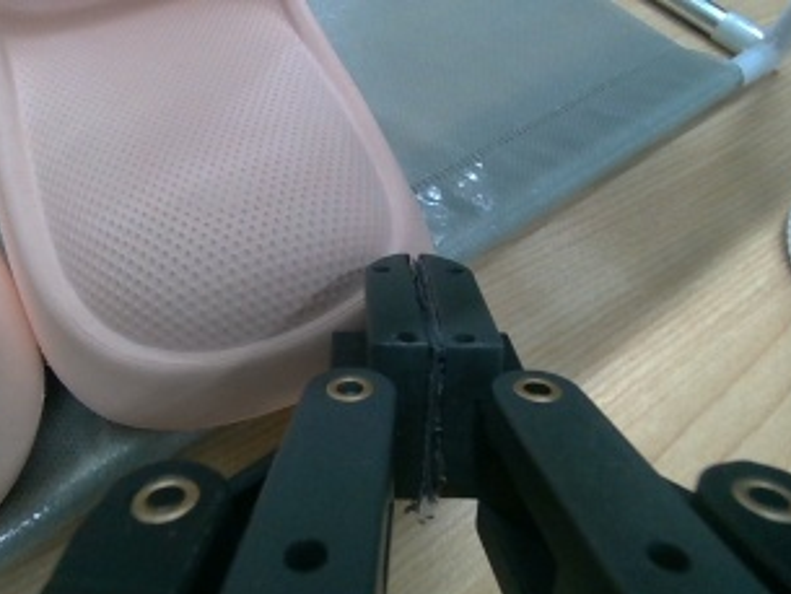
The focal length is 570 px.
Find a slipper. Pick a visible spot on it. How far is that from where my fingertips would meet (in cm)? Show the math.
Where the fingertips would meet: pixel (400, 287), depth ≈ 10.8 cm
Slipper: pixel (203, 193), depth ≈ 11.9 cm
Ahead = object depth - fingertip depth = 11.9 - 10.8 = 1.1 cm
Right of the fingertips ≈ -4.1 cm
Down from the fingertips ≈ -2.0 cm
Distance = sqrt(ahead^2 + right^2 + down^2) = sqrt(1.1^2 + (-4.1)^2 + (-2.0)^2) = 4.7 cm
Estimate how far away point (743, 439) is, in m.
0.139
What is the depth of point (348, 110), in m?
0.134
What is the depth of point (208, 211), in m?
0.117
